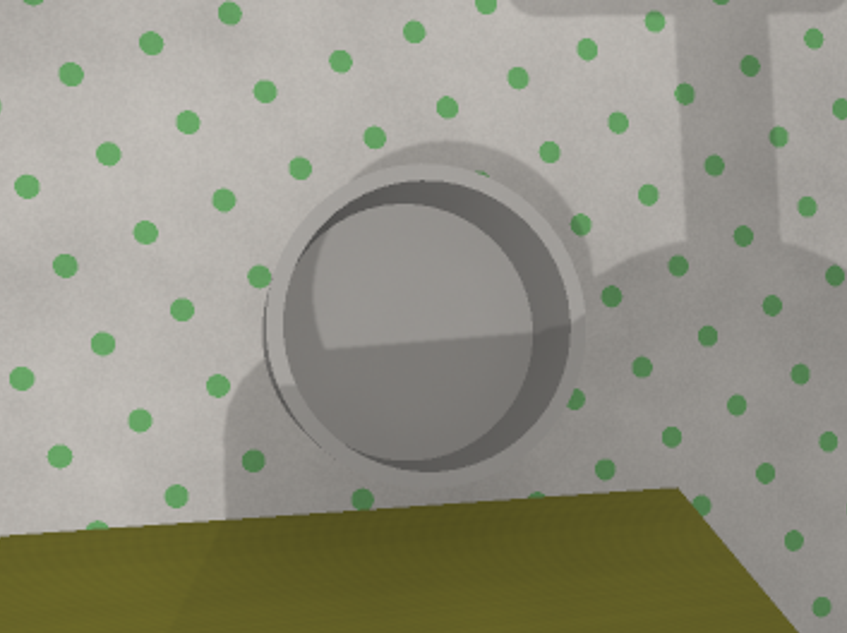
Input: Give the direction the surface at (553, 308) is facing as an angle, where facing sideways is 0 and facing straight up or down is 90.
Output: 2 degrees
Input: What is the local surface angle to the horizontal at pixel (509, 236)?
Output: 88 degrees
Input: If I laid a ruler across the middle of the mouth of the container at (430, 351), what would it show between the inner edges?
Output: 2.1in
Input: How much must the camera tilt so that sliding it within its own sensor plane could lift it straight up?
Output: 80 degrees
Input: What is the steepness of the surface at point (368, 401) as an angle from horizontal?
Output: 0 degrees
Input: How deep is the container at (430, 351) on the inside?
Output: 1.0in
